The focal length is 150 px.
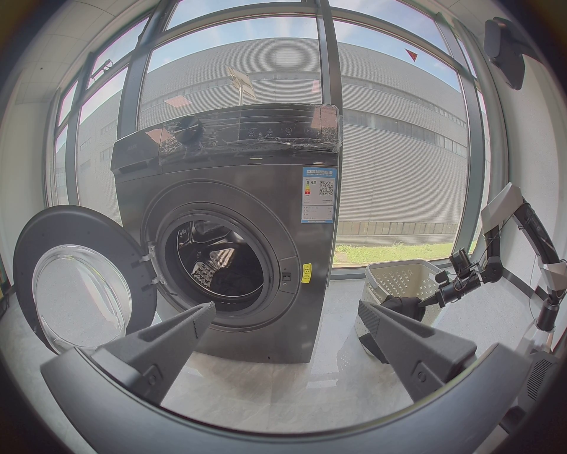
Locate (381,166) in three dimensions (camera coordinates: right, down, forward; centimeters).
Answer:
(61.4, -37.5, 81.6)

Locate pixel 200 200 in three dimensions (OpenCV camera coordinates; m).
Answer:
(-0.180, -0.057, 0.306)

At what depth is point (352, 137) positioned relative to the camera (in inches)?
30.22

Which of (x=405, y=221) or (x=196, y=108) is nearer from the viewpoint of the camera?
(x=196, y=108)

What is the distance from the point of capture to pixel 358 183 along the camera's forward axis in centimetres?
86.0

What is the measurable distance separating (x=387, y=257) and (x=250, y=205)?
1.17 metres

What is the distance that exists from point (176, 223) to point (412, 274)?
0.99m

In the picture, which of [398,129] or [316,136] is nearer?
[316,136]

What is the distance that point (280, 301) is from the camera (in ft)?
1.25

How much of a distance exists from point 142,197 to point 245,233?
0.943 ft

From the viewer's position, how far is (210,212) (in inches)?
12.32

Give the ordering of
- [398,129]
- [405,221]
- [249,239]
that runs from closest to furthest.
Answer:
[249,239], [398,129], [405,221]

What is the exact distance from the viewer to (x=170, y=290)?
39.7 cm

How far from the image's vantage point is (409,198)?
0.88m

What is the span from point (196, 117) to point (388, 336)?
1.329ft

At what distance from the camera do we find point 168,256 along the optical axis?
37.2 centimetres

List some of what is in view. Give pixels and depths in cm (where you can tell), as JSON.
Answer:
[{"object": "drum", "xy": [215, 263]}, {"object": "washing machine", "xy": [235, 225], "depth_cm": 31.9}, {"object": "basket", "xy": [401, 277], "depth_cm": 62.4}]

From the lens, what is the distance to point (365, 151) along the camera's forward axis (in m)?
0.79
